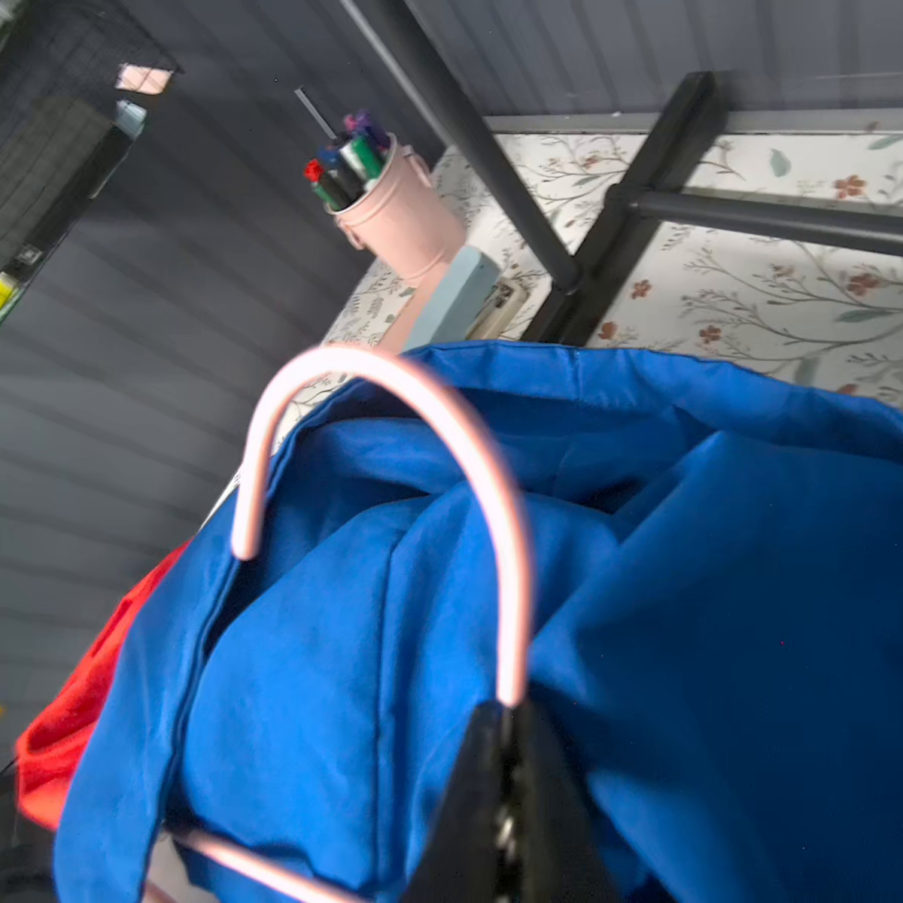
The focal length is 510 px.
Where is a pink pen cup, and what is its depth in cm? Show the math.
Pixel: (399, 220)
Edges: (377, 255), (432, 181)
Apparent size = √((432 − 377)² + (255 − 181)²) = 92 px
Physical size ≈ 8.9 cm
Distance from the camera = focal length × physical size ÷ apparent size = 510 × 8.9 ÷ 92 = 49.3 cm
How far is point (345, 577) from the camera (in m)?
0.129
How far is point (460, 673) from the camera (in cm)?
10.9
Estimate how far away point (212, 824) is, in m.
0.127
